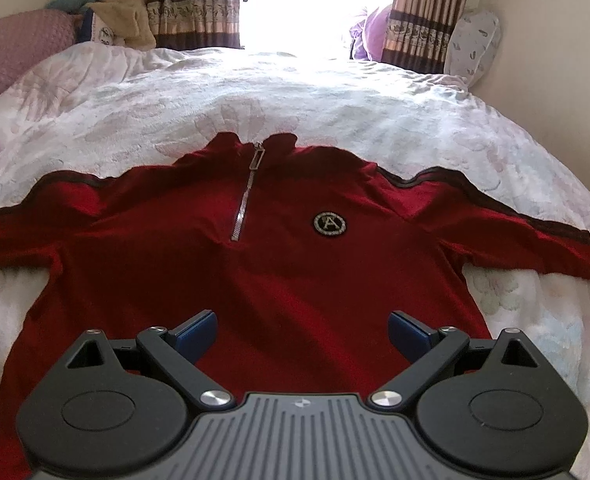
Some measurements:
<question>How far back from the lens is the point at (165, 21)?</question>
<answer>~127.8 centimeters</answer>
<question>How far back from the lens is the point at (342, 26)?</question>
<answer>~204.6 centimeters</answer>
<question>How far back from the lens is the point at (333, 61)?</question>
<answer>~116.0 centimeters</answer>
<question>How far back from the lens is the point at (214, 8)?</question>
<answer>~131.7 centimeters</answer>
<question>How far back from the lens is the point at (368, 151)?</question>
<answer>~45.4 centimeters</answer>
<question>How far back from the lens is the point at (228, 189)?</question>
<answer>~33.8 centimeters</answer>
